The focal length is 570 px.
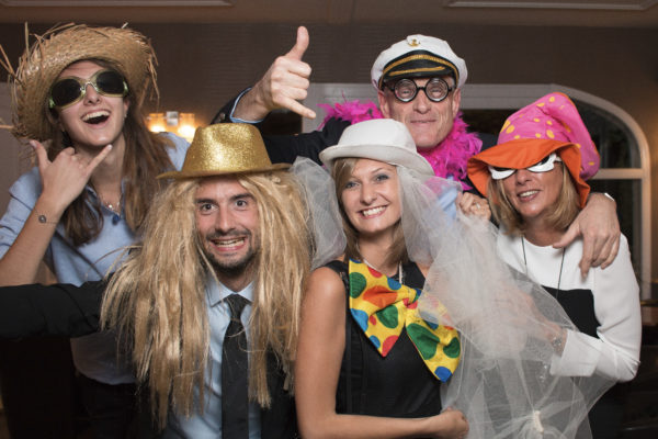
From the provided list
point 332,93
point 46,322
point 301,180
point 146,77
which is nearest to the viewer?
point 46,322

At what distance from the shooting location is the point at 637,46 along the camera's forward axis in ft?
19.2

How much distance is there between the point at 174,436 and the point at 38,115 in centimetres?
111

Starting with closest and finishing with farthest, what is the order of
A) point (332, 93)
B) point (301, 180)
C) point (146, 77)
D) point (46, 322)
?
1. point (46, 322)
2. point (301, 180)
3. point (146, 77)
4. point (332, 93)

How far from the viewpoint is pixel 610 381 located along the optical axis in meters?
1.64

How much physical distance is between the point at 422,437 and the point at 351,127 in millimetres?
876

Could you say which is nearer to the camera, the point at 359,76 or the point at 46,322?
the point at 46,322

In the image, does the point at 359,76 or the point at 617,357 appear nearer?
the point at 617,357

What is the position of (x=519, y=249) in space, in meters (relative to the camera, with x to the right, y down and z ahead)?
(0.60, 0.10, 1.81)

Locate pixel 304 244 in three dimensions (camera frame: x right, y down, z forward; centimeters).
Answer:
(-7, 7, 168)

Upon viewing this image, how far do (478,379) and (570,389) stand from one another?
27 centimetres

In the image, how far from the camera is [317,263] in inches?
63.4

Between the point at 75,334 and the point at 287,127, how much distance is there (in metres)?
4.45

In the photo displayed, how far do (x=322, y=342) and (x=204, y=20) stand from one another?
4731 millimetres

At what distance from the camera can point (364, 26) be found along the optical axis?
18.2 feet

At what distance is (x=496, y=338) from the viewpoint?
1486 millimetres

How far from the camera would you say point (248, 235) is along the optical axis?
161cm

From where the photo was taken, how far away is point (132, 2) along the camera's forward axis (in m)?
4.93

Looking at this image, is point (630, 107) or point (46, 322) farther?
point (630, 107)

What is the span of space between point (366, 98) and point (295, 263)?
4191 millimetres

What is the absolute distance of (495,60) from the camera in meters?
5.70

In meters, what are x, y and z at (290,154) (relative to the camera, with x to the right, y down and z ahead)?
(-0.14, -0.24, 2.07)

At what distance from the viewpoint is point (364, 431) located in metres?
1.41
